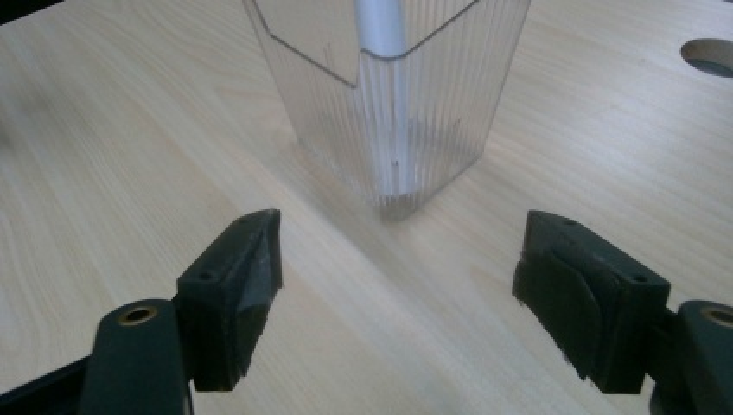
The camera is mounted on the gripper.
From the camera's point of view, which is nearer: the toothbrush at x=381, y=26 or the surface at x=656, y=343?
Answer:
surface at x=656, y=343
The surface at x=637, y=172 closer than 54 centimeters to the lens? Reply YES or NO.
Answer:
YES
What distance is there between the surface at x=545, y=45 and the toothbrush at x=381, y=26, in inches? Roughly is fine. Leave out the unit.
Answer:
7
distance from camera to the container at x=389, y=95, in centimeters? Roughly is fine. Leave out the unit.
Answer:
14
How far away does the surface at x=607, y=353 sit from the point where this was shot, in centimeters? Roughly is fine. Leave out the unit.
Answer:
7
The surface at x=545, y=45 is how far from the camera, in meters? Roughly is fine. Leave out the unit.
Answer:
0.29
